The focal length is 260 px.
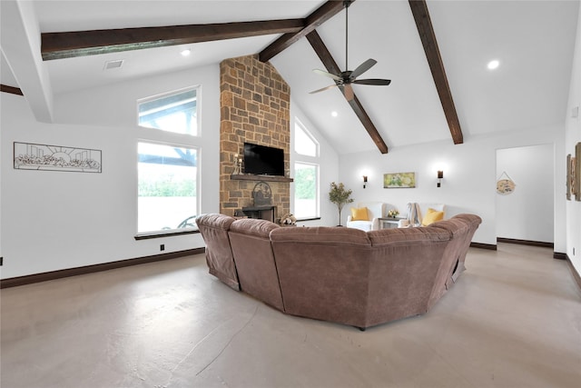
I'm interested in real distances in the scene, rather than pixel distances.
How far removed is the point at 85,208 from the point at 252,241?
3.02m

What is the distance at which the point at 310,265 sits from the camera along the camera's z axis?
2277mm

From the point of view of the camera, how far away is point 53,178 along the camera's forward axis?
143 inches

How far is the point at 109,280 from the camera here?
3607 millimetres

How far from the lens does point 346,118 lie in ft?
22.9

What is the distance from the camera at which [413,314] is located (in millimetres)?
2494

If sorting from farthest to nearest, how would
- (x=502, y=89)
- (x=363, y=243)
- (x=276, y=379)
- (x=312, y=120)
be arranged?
(x=312, y=120), (x=502, y=89), (x=363, y=243), (x=276, y=379)

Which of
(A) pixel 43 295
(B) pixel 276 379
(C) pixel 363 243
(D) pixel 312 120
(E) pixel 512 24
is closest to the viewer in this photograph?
(B) pixel 276 379

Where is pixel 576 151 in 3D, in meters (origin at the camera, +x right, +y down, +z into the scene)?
(3.69, -0.55, 3.32)

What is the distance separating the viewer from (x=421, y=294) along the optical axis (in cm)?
245

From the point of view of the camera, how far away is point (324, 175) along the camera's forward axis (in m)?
8.12

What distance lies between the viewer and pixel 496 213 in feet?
19.9

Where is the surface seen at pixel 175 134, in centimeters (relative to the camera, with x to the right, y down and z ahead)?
(-220, -115, 495)

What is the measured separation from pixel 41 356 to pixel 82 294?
4.31 feet

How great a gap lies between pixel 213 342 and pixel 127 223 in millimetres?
3118

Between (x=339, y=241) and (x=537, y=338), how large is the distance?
6.13 ft

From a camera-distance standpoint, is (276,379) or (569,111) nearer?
(276,379)

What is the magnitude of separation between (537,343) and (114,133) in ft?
18.9

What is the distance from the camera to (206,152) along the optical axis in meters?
5.37

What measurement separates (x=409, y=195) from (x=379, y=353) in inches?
227

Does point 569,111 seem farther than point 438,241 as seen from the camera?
Yes

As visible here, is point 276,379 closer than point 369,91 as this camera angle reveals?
Yes

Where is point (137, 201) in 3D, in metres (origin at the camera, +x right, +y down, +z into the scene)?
(-2.64, 0.13, 4.45)
